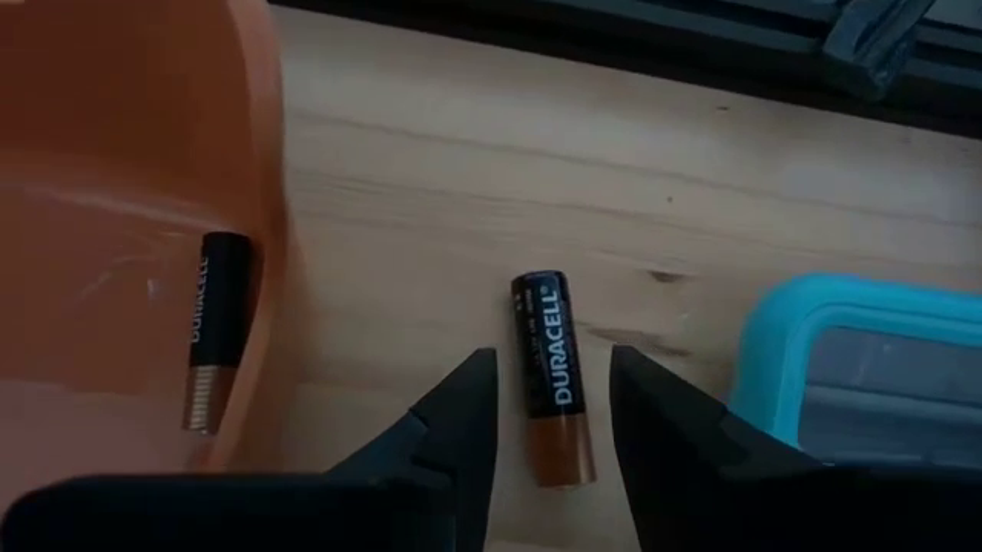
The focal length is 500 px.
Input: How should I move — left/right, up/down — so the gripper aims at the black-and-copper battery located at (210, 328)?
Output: 7.1 cm to the left / 0.8 cm up
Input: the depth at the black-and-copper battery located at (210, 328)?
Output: ~10.7 cm
